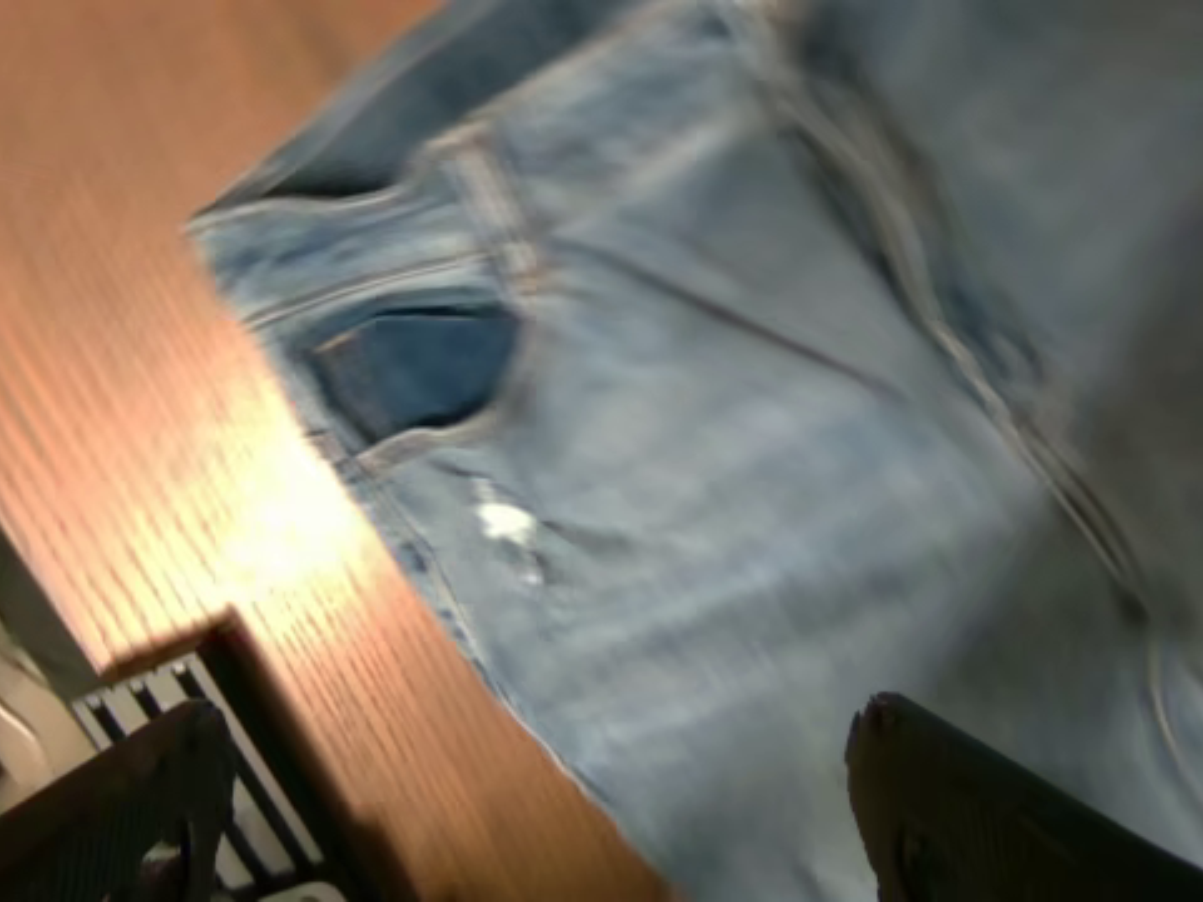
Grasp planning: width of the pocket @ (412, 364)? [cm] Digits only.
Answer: 4.8
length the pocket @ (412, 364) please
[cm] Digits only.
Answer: 7.2
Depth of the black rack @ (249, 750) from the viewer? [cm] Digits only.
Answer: 31.9
